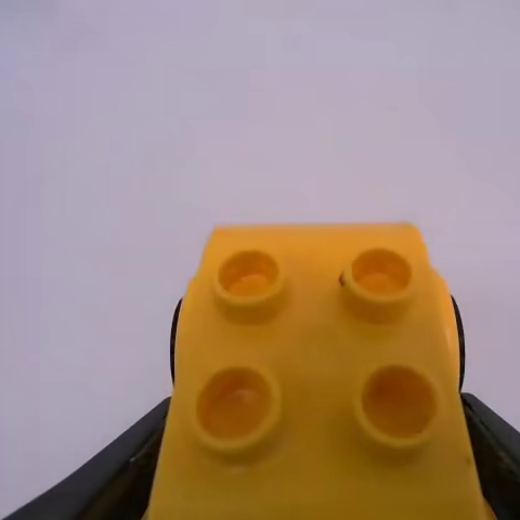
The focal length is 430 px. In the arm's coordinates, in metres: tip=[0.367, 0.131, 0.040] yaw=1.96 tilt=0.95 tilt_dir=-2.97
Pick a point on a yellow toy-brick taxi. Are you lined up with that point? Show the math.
Yellow toy-brick taxi: pixel (317, 359)
Spot straight below the gripper: (321, 420)
Gap right in the picture ≈ -0.010 m
Gap up in the picture ≈ 0.004 m
Picture right, in the arm's axes = (cos(yaw), sin(yaw)) = (cos(1.96), sin(1.96)) = (-0.379, 0.925)
Picture up, in the arm's axes = (-sin(yaw), cos(yaw)) = (-0.925, -0.379)
Move = gap right × picture right + gap up × picture up = -0.010 × (-0.379, 0.925) + 0.004 × (-0.925, -0.379) = (0.000, -0.011) m
New position = tip + move = (0.367, 0.131) + (0.000, -0.011) = (0.367, 0.120) m
Distance to move = √(0.000² + (-0.011)²) = 0.011 m
Lined up (within 0.02 m)? 0.011 < 0.02, so yes
